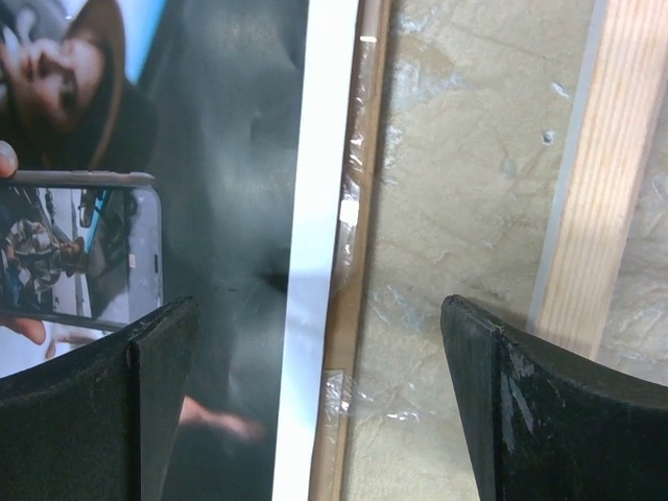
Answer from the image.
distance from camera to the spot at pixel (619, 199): 130 millimeters
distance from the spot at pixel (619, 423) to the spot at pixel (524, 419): 31 millimeters
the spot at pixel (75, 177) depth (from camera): 191 millimeters
